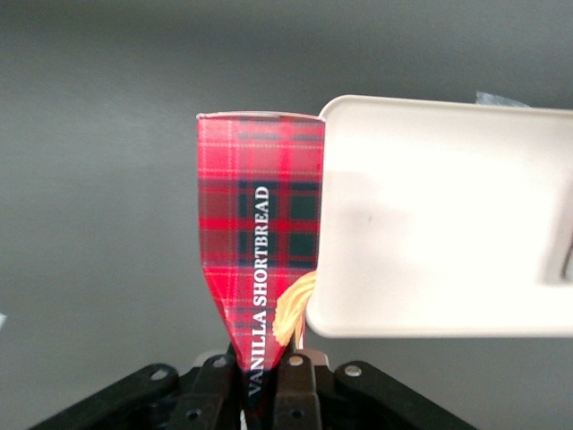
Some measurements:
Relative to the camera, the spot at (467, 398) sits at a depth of 443 mm.
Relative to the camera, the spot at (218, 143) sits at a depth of 103 mm.
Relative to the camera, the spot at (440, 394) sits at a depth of 437 mm.
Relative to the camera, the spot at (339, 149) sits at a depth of 373 mm.
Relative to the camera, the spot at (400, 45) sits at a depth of 363 mm.
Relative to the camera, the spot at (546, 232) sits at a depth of 415 mm.
